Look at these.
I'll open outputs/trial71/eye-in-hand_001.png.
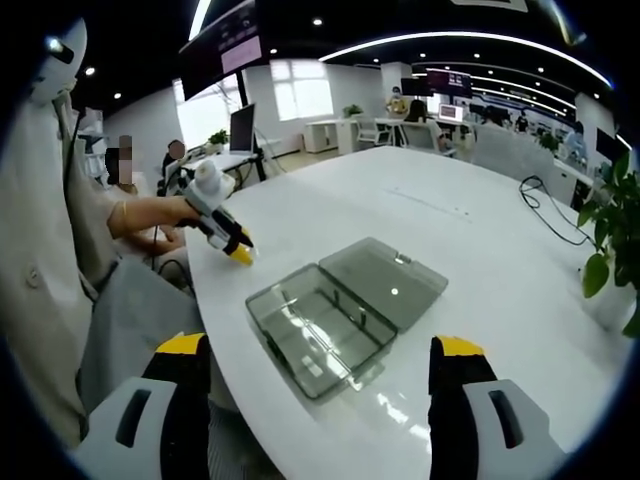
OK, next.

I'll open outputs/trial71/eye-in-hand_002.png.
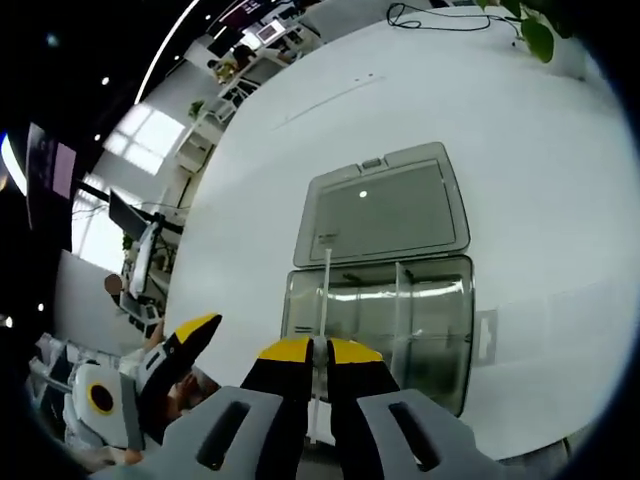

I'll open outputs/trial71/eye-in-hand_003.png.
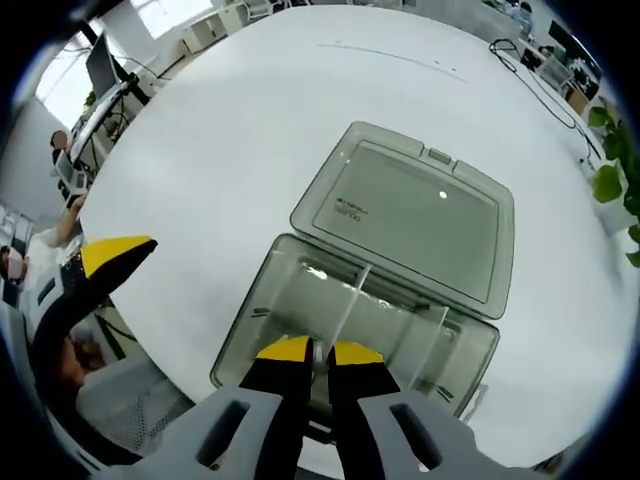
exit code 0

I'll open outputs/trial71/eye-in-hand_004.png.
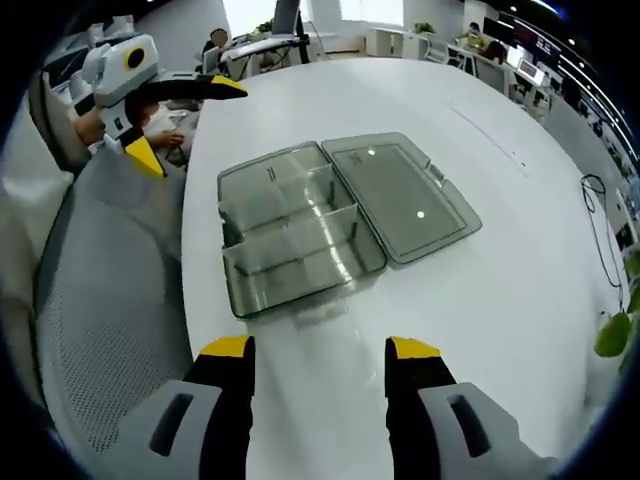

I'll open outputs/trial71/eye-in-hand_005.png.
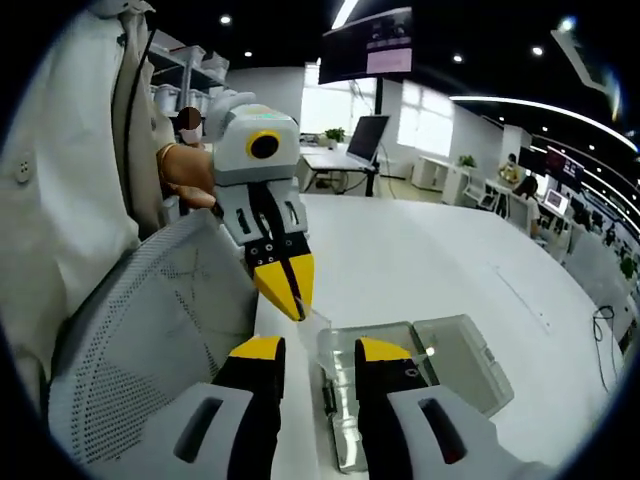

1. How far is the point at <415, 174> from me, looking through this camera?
About 438.6 centimeters.
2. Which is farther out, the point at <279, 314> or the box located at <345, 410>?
The point at <279, 314>.
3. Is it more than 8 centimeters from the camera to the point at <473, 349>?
Yes.
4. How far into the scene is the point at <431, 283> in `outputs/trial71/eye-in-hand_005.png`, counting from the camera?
About 37.5 centimeters.
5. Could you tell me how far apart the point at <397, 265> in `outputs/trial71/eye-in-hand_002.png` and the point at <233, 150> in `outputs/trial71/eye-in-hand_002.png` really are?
About 66.8 centimeters.
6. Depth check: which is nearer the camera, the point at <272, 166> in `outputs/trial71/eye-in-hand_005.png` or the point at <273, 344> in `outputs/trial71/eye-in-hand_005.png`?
The point at <273, 344> in `outputs/trial71/eye-in-hand_005.png`.
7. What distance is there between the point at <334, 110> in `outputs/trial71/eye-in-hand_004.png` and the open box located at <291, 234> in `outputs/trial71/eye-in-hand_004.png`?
About 30.5 centimeters.
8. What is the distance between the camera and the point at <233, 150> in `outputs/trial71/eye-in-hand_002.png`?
About 61.1 centimeters.
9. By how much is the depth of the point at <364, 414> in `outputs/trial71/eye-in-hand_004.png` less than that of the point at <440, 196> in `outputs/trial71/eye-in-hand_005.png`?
387.9 centimeters.
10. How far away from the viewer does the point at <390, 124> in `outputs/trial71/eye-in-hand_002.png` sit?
About 25.3 centimeters.
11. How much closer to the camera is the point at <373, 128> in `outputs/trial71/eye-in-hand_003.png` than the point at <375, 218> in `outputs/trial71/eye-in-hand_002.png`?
3.2 centimeters.
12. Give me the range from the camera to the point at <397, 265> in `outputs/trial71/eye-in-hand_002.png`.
About 13.8 centimeters.
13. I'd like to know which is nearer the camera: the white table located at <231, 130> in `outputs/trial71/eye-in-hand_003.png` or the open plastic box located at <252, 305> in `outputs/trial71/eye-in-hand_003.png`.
The open plastic box.
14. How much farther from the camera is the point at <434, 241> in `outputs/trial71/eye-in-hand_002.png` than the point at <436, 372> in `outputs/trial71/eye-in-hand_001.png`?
7.8 centimeters.
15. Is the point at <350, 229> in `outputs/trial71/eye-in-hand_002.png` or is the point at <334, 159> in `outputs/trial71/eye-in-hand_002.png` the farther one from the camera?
The point at <334, 159> in `outputs/trial71/eye-in-hand_002.png`.
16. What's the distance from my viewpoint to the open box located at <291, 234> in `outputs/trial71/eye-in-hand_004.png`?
About 16.2 centimeters.
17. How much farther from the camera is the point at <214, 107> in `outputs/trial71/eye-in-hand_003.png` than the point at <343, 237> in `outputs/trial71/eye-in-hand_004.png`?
5.3 centimeters.
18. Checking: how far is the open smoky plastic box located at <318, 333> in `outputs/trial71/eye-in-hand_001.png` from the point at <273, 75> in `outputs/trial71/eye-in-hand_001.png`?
About 551.2 centimeters.
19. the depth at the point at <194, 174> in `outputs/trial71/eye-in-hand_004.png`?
About 28.9 centimeters.
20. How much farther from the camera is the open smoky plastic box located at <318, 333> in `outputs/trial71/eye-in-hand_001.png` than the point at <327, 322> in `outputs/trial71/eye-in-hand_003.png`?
10.9 centimeters.
